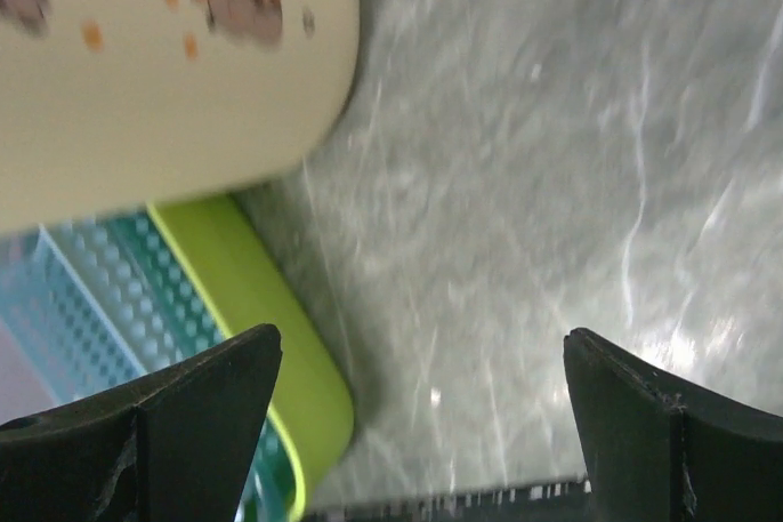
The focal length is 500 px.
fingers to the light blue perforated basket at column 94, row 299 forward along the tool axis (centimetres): 11.8
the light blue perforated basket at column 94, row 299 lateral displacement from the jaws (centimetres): left by 23.0
